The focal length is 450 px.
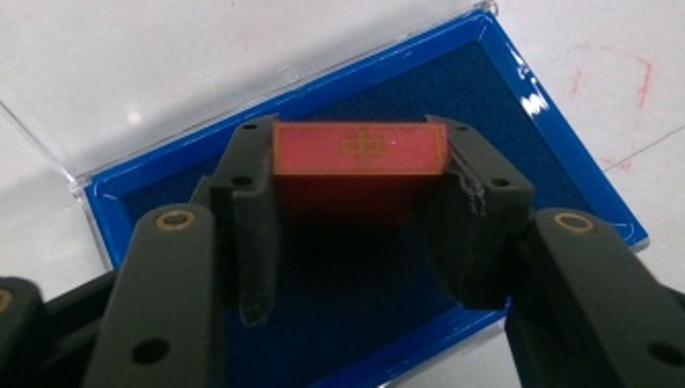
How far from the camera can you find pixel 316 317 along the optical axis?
0.369 feet

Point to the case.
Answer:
(593, 204)

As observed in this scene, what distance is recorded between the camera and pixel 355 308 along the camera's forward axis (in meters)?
0.11

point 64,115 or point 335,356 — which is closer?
point 335,356

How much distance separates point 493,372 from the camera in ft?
0.41

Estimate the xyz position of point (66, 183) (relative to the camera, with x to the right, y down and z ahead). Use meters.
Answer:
(-0.085, -0.003, 0.132)

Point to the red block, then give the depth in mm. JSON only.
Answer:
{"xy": [357, 144], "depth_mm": 96}

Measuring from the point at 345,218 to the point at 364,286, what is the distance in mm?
18

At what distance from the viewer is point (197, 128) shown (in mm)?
122

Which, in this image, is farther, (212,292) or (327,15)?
(327,15)

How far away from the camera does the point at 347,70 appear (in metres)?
0.13

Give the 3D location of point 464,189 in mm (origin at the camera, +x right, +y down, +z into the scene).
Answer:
(23, -1, 87)

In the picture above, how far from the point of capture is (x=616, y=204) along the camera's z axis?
12.5 centimetres

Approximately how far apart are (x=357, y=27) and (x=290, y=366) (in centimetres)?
11.3

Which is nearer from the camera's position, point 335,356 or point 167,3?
point 335,356

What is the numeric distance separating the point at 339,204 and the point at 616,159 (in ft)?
0.33

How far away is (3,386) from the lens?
0.05 meters

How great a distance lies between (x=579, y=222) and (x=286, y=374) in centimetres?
7.4

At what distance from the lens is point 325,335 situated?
111 mm
